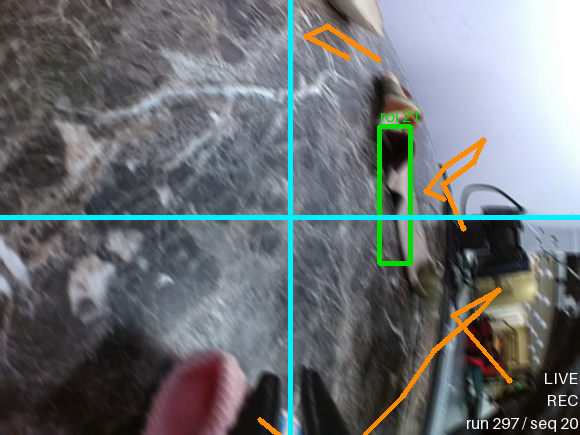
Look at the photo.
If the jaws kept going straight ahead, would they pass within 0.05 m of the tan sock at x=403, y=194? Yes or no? no
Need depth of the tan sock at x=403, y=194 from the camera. The camera is separated from the tan sock at x=403, y=194 by 0.260 m.
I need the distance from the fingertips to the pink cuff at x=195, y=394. The gap between the jaw tips and the pink cuff at x=195, y=394 is about 0.033 m.
